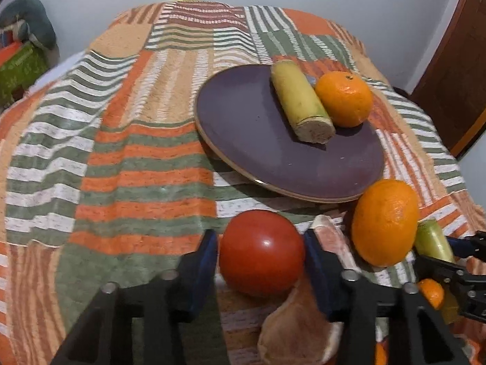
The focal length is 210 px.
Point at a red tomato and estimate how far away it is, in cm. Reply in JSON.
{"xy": [261, 245], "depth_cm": 9.3}
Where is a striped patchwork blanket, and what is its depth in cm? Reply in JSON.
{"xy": [104, 184], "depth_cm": 13.0}
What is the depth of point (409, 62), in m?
1.41
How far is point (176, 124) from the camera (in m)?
0.17
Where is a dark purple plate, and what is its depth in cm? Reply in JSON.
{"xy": [240, 117], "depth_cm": 18.7}
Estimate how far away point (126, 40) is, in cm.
25.1
